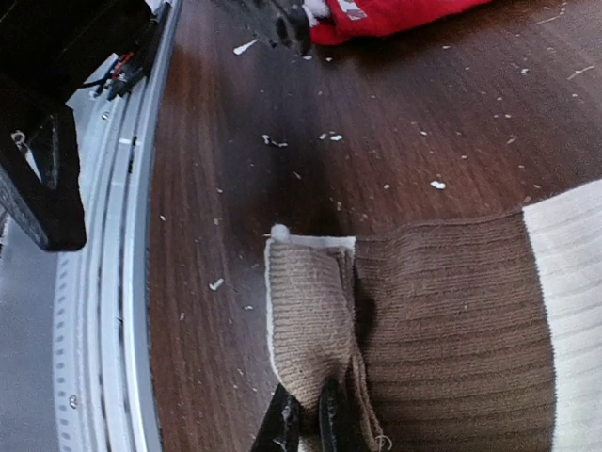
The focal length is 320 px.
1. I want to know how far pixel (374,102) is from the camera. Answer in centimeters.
13.3 cm.
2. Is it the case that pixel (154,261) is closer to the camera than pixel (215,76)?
Yes.
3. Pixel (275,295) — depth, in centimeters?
9.0 cm.
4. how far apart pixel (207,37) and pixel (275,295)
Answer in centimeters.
25.5 cm.
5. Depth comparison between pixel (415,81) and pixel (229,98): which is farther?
Pixel (229,98).
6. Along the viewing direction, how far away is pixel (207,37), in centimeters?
24.3 cm.
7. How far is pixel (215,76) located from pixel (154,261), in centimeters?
13.4 cm.
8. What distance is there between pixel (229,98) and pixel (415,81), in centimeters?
11.3 cm.
